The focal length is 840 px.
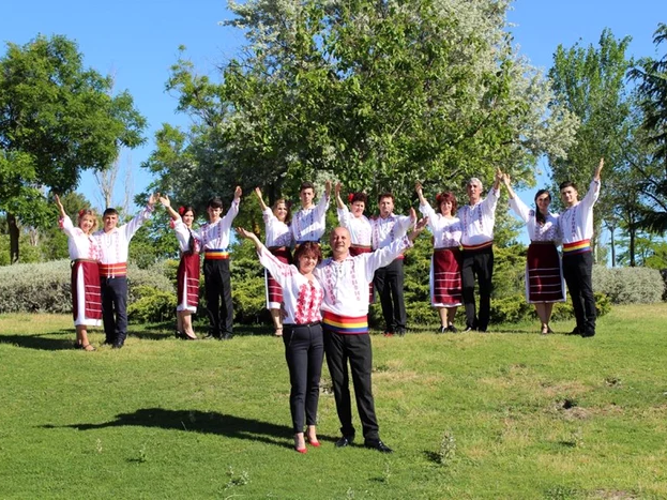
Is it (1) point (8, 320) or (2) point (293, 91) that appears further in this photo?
(2) point (293, 91)

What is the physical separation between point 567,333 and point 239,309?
6.04 meters

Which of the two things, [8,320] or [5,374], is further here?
[8,320]

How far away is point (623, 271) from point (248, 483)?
15.5 metres

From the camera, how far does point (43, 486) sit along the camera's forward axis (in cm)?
677

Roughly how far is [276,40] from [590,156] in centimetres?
1470

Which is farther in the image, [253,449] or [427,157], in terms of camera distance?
[427,157]

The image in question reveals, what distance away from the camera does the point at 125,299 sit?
12.1 metres

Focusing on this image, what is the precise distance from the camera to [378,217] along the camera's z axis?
41.6ft

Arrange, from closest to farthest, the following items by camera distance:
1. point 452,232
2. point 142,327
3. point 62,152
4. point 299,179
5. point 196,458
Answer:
point 196,458
point 452,232
point 142,327
point 299,179
point 62,152

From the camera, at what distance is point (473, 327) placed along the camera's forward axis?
12738 millimetres

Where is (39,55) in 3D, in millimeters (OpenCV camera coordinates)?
(-9875, -6536, 28269)

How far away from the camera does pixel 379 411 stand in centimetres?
870

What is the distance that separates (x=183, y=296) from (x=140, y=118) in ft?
65.2

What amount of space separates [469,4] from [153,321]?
57.5ft

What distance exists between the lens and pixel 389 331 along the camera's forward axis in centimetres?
1261

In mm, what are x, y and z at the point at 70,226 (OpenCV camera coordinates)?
(-3638, -325, 11640)

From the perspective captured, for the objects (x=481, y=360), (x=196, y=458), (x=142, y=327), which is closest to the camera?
(x=196, y=458)

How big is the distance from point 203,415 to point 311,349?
6.12ft

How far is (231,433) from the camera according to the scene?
319 inches

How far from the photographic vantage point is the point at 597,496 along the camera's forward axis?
20.4 feet

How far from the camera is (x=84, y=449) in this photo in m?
7.68

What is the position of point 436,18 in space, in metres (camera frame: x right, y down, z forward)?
(2.32, -5.21, 18.98)
